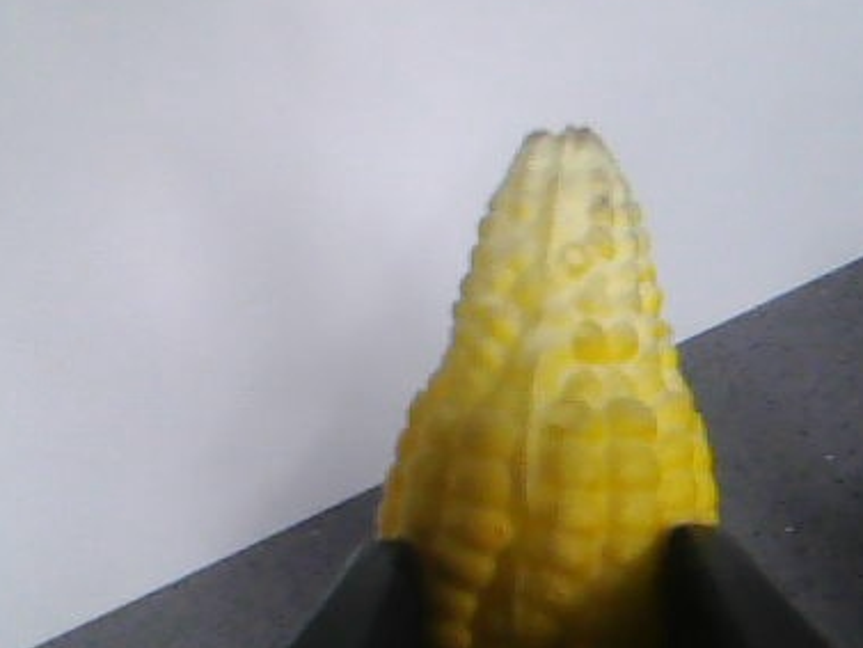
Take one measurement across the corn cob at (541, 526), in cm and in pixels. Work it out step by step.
Actual span ≈ 3.0 cm
Endpoints: (381, 526), (671, 526)
Span in the image = 671 - 381 = 290 px
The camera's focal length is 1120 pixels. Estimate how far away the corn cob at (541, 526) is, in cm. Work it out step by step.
Distance from the camera = focal length · actual span / span in the image = 1120 · 3.0 / 290 = 11.6 cm
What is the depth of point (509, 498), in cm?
10.9
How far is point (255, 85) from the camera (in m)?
0.45
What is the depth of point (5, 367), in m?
0.49
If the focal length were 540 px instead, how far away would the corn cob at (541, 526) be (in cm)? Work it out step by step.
Distance from the camera = focal length · actual span / span in the image = 540 · 3.0 / 290 = 5.6 cm
